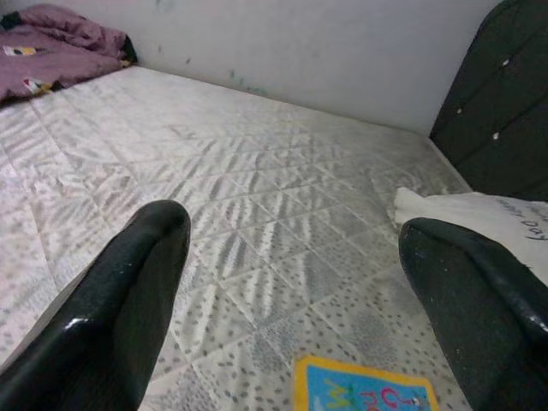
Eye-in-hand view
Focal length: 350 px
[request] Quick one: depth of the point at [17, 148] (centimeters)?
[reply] Approximately 71.6 centimeters
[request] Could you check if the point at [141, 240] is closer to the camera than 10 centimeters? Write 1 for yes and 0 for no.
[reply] 1
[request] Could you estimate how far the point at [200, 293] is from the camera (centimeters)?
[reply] Approximately 49.8 centimeters
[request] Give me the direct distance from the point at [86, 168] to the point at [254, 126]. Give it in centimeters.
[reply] Approximately 53.9 centimeters
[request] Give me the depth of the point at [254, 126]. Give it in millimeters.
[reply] Approximately 1106 millimeters
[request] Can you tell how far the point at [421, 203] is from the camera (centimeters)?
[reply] Approximately 70.7 centimeters
